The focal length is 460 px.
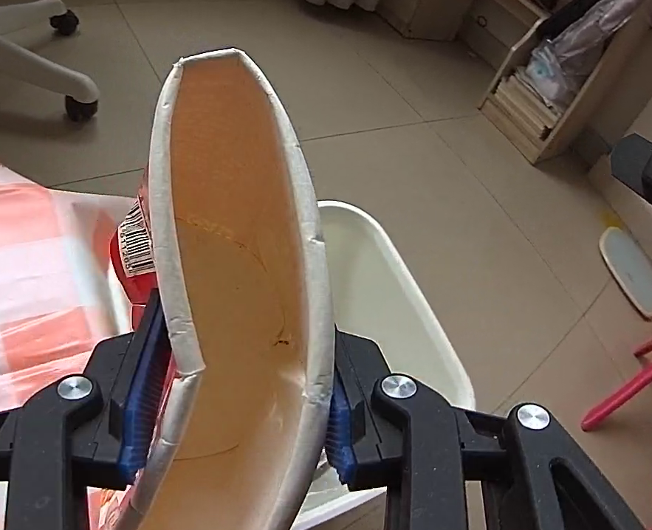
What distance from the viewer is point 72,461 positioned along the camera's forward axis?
0.061 meters

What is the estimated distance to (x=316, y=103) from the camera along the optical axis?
0.946 metres

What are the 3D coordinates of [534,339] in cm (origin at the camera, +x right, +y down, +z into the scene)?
(39.7, 15.2, 79.4)

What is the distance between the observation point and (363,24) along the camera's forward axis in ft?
4.306

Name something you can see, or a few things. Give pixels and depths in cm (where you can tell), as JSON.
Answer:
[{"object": "squashed paper noodle bowl", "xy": [238, 329]}, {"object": "white trash bin", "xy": [399, 283], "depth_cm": 37.0}]

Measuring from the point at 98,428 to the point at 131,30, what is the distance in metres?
1.051

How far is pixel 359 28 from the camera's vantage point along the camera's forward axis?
1.279 metres

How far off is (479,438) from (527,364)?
30.34 inches

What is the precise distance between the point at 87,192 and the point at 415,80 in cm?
95.1

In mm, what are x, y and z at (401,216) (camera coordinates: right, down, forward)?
(142, -87, 844)

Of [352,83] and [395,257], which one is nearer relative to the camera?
[395,257]

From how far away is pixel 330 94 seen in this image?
98.8 centimetres

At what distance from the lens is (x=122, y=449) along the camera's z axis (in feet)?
0.218

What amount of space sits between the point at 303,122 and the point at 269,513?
878mm

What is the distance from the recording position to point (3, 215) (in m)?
0.259

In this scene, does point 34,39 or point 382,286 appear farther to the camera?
point 34,39

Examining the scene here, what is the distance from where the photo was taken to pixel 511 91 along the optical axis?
1.152 metres

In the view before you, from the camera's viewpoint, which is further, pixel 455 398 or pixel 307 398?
pixel 455 398
